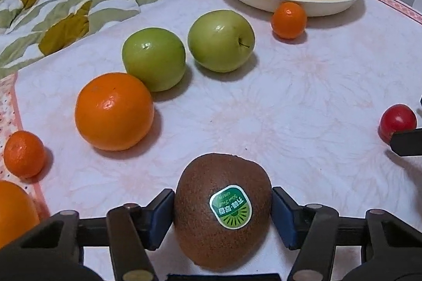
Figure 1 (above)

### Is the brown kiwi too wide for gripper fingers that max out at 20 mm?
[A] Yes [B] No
[A] Yes

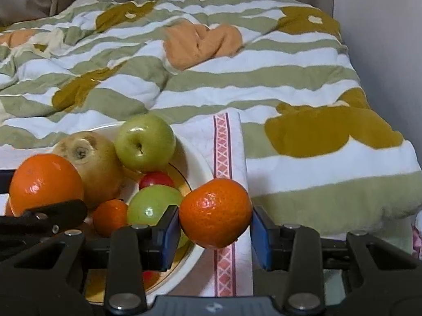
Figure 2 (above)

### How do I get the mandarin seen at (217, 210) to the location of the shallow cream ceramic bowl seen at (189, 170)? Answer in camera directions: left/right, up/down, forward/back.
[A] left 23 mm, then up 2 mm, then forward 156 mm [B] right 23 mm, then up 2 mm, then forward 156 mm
[A] left 23 mm, then up 2 mm, then forward 156 mm

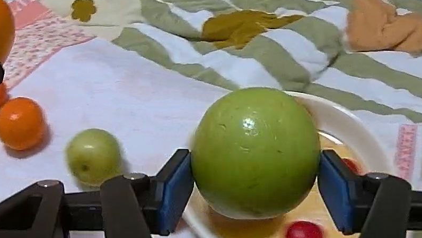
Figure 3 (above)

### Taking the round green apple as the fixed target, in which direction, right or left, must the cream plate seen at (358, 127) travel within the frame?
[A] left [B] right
[A] left

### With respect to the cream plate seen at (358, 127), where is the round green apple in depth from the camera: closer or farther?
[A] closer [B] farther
[A] closer

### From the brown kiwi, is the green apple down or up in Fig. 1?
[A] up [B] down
[A] up

